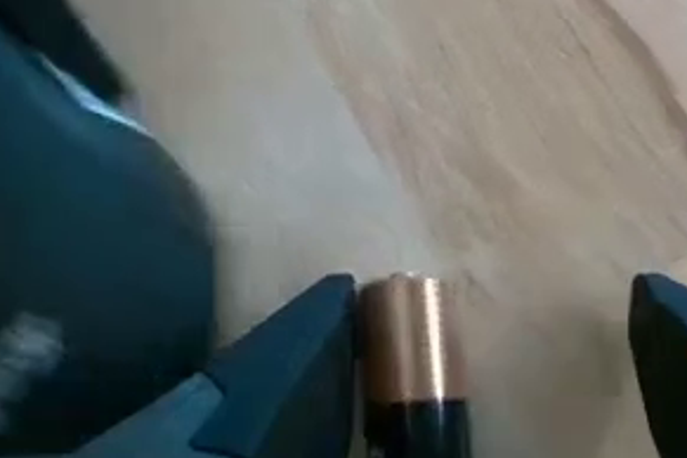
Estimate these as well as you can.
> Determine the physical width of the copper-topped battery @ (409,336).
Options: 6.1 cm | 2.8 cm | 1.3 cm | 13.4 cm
1.3 cm
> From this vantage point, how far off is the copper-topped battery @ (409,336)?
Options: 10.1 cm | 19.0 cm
10.1 cm
